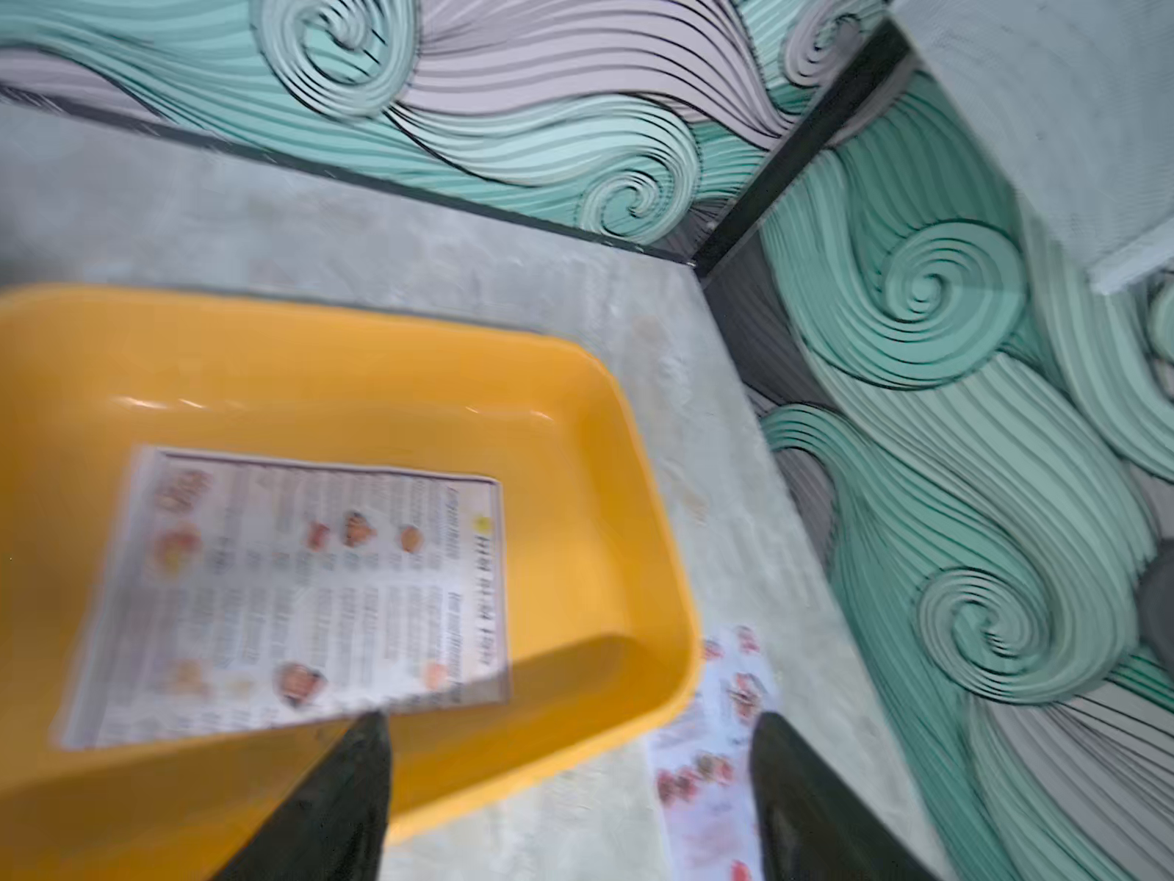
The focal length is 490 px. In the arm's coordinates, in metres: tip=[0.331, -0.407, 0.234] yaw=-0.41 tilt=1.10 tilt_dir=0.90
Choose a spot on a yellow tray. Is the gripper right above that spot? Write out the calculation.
Yellow tray: pixel (60, 375)
Spot straight below the gripper: (379, 766)
Gap right in the image ≈ -0.188 m
Gap up in the image ≈ 0.154 m
Image right, in the arm's axes = (cos(yaw), sin(yaw)) = (cos(-0.41), sin(-0.41)) = (0.917, -0.399)
Image up, in the arm's axes = (-sin(yaw), cos(yaw)) = (0.399, 0.917)
Move = gap right × image right + gap up × image up = -0.188 × (0.917, -0.399) + 0.154 × (0.399, 0.917) = (-0.111, 0.216) m
Goal = tip + move = (0.331, -0.407) + (-0.111, 0.216) = (0.220, -0.191) m
Distance to move = √((-0.111)² + 0.216²) = 0.243 m
Lined up (within 0.02 m)? 0.243 ≥ 0.02, so no
